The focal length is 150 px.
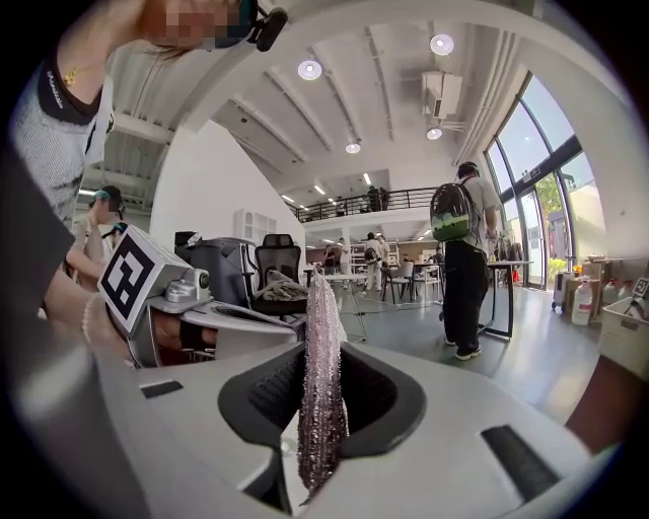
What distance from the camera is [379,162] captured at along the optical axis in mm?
5289

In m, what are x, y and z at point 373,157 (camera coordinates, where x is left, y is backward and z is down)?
(-1.871, -5.278, -4.198)

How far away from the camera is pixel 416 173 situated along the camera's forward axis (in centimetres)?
492.9

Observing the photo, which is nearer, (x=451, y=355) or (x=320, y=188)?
(x=451, y=355)

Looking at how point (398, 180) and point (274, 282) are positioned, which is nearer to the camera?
point (274, 282)

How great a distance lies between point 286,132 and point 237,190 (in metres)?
3.730

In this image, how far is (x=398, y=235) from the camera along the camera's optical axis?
6045 mm

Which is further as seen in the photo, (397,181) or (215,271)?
(397,181)

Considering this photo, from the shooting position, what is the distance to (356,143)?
4337mm

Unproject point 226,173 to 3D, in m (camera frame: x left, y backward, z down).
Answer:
(1.884, -2.335, -1.667)

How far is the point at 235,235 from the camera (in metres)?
2.588

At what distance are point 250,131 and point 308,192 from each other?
10.876ft

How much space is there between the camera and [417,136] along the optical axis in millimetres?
4291

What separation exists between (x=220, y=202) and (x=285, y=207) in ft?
6.162

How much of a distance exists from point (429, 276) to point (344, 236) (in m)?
3.566

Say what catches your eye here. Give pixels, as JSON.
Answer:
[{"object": "silver mesh scrub cloth", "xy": [319, 376]}]

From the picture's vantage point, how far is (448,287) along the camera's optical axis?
101.5 cm

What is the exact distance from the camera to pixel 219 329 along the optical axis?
0.314 feet
